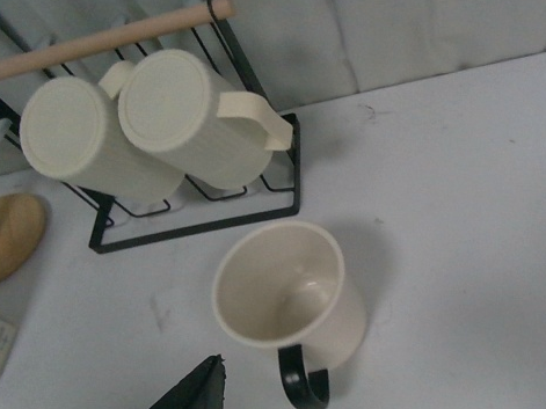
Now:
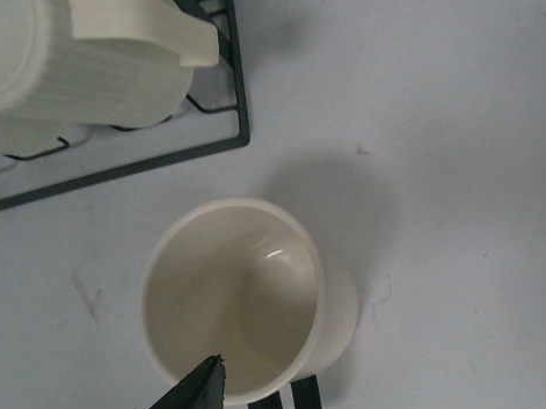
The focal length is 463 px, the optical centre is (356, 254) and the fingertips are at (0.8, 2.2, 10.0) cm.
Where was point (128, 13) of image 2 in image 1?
[249, 104]
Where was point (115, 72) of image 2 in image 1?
[229, 141]
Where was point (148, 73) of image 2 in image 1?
[247, 148]
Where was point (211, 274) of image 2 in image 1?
[262, 286]
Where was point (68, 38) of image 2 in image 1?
[214, 116]
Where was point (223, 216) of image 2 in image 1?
[281, 234]
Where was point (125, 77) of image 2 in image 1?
[234, 146]
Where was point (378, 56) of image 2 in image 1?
[395, 163]
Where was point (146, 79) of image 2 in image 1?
[244, 151]
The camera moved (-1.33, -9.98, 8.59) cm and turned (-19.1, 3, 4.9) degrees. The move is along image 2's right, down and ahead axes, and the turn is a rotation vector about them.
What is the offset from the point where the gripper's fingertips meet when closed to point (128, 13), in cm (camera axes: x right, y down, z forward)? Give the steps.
In image 1: (249, 104)
Lens distortion: small
With the camera's turn undone = (249, 104) rotated by (19.1, -3, -4.9) degrees = (177, -86)
Disparity in y = -86 - 13 = -99 px
Pixels from centre = -86 - 254 = -340 px
Depth = (focal length · move down - pixels from centre · move ahead) / disparity = (463 · (-9.98) - (-340) · 8.59) / (-99) = (-4620.74 - (-2920.6)) / (-99) = -1700.14 / (-99) = 17.2 cm
Right of the camera ≈ -8.6 cm
Down from the camera ≈ -9.1 cm
Offset = (right, down, depth) - fingertips = (-8.6, -9.1, 17.2) - (0.8, 2.2, 10.0) = (-9.4, -11.3, 7.2) cm
Between the fingers? no
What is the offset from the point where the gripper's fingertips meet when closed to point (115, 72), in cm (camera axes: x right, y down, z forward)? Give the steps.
In image 1: (229, 141)
Lens distortion: small
With the camera's turn undone = (229, 141) rotated by (19.1, -3, -4.9) degrees = (162, -33)
Disparity in y = -33 - 72 = -105 px
Pixels from centre = -33 - 254 = -287 px
Depth = (focal length · move down - pixels from centre · move ahead) / disparity = (463 · (-9.98) - (-287) · 8.59) / (-105) = (-4620.74 - (-2465.33)) / (-105) = -2155.41 / (-105) = 20.5 cm
Right of the camera ≈ -10.8 cm
Down from the camera ≈ -8.2 cm
Offset = (right, down, depth) - fingertips = (-10.8, -8.2, 20.5) - (0.8, 2.2, 10.0) = (-11.6, -10.4, 10.5) cm
Between the fingers? no
